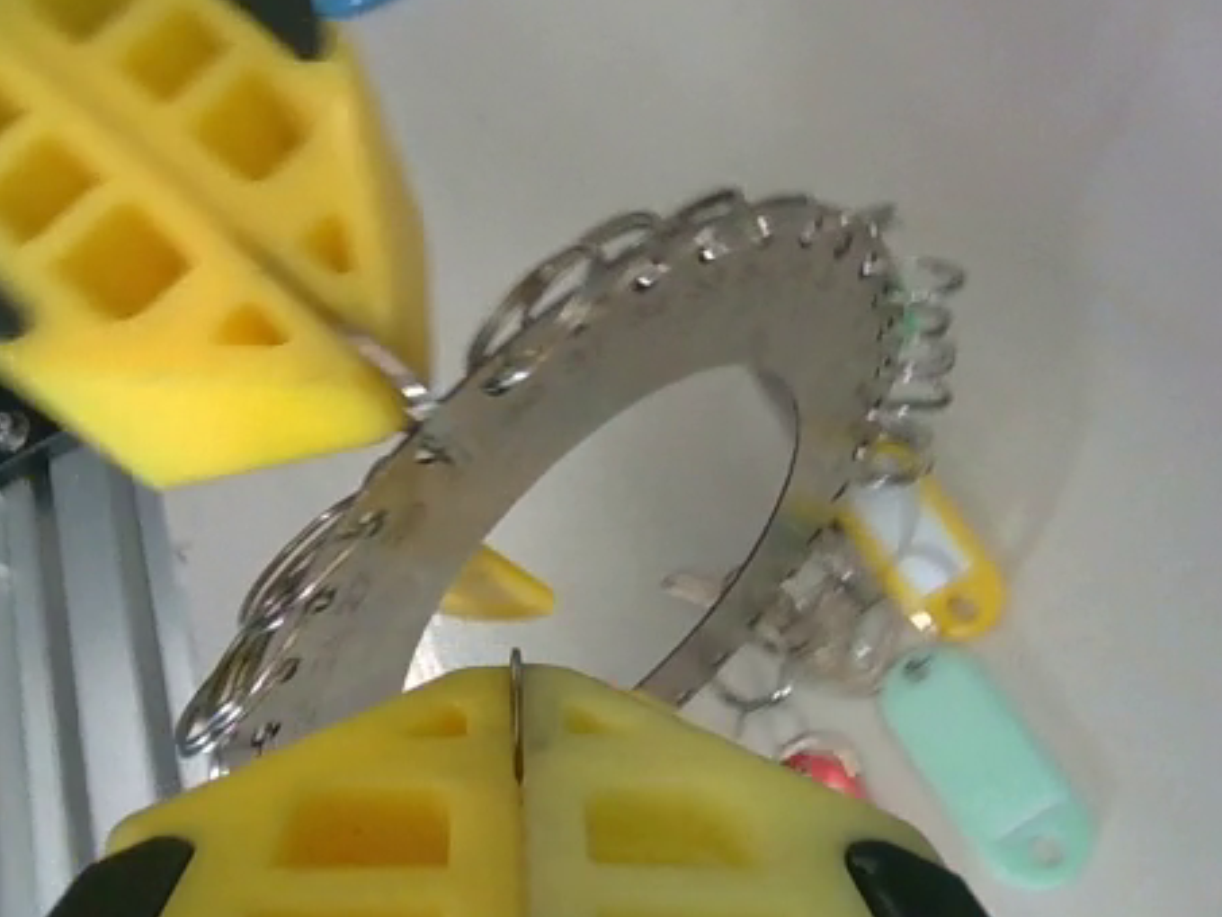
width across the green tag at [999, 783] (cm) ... 2.2
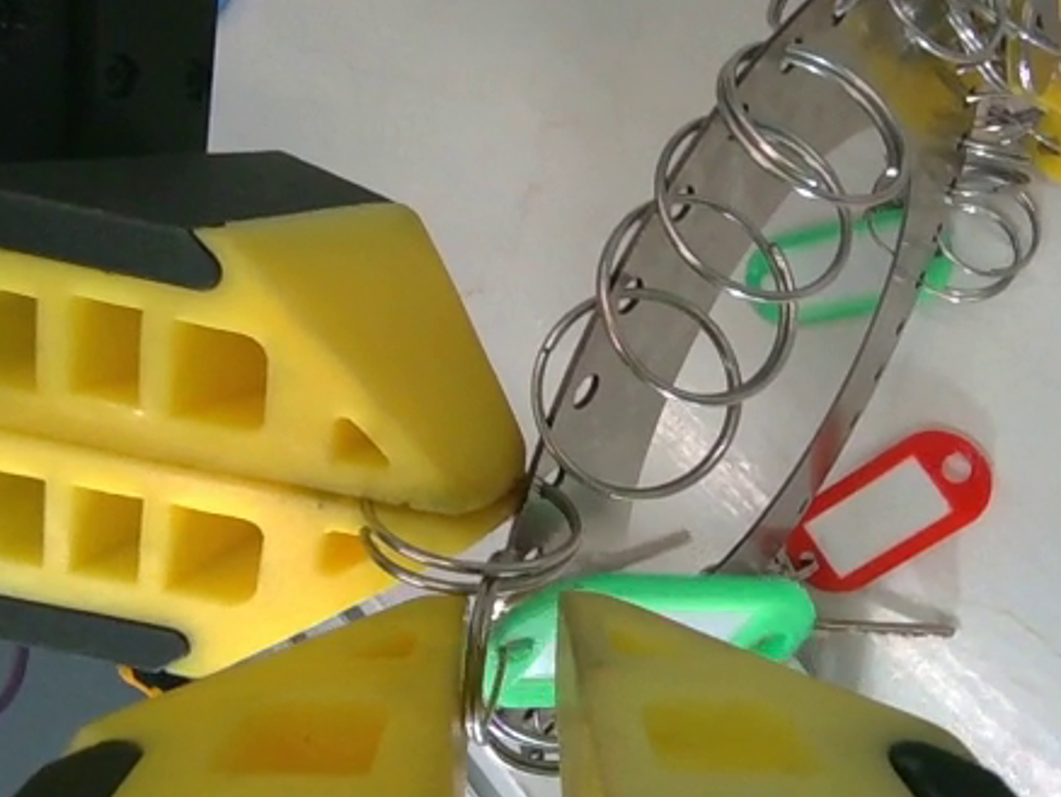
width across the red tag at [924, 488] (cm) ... 2.3
